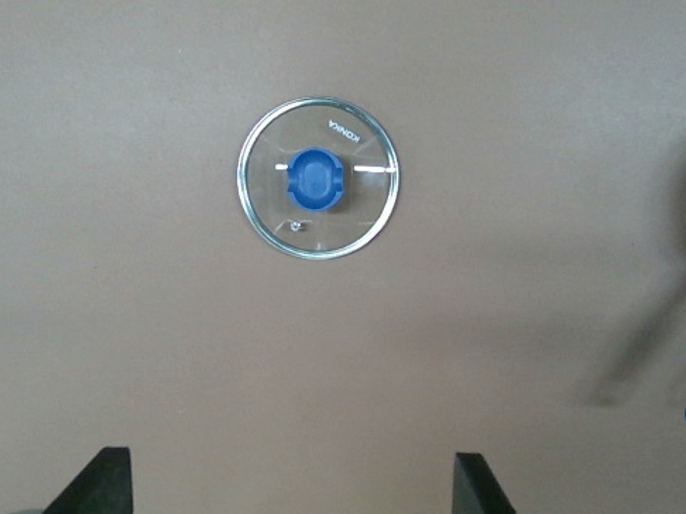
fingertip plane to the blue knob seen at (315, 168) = 383 millimeters
